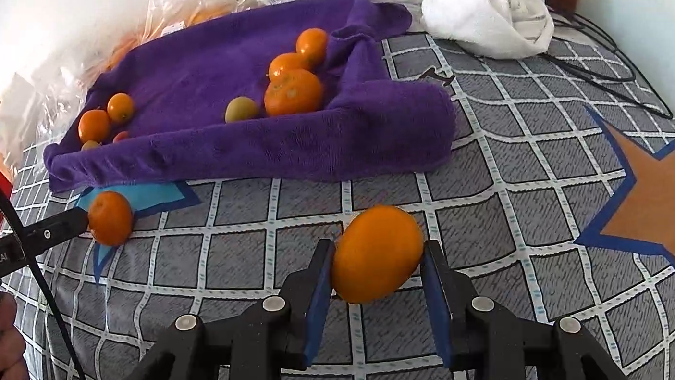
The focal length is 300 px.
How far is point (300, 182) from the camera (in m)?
0.17
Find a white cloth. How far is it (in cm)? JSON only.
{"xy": [485, 6], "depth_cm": 20.5}
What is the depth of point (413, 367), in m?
0.11
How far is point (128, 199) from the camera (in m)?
0.17
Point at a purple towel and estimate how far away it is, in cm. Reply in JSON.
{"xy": [376, 124], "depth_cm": 15.3}
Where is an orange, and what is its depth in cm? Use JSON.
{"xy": [378, 249], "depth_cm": 10.2}
